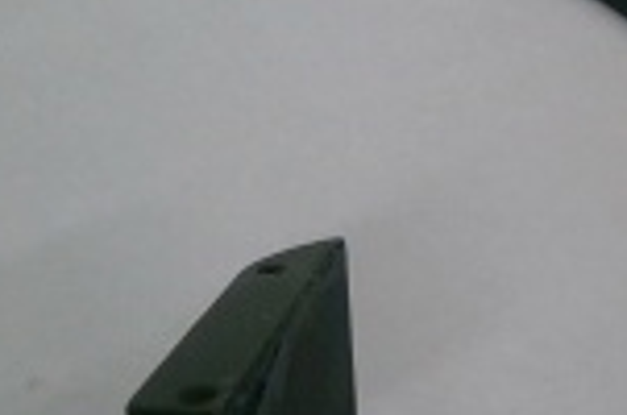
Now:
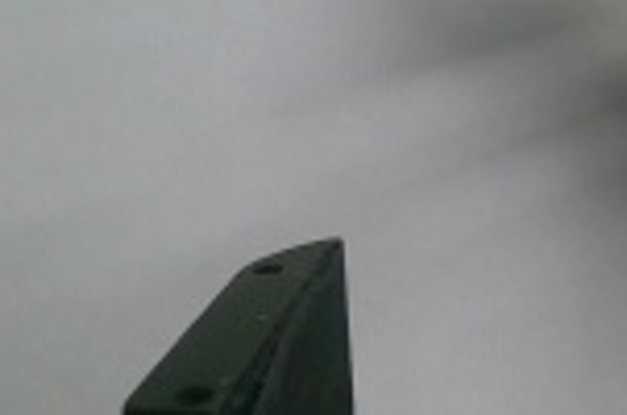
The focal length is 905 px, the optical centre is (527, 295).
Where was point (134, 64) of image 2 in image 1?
out of view
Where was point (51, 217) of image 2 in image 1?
[106, 124]
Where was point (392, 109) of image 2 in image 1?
out of view
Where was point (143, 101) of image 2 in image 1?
out of view
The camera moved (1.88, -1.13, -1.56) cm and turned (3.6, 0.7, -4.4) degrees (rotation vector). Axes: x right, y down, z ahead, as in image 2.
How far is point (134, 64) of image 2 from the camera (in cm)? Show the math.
Match in image 1: out of view, so can't triangulate
Depth by eye ≈ 20.5 cm
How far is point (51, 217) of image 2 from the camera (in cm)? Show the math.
Match in image 1: (106, 124)
Lens distortion: small
Without the rotation = (106, 124) rotated by (-3.6, -0.7, 4.4) degrees = (109, 150)
Parallax in y = 150 - 217 = -67 px
Pixels from centre = 150 - 295 = -145 px
Depth = (focal length × move down - pixels from centre × move ahead) / parallax = (905 × (-1.13) - (-145) × (-1.56)) / (-67) = (-1022.65 - 226.2) / (-67) = -1248.85 / (-67) = 18.6 cm
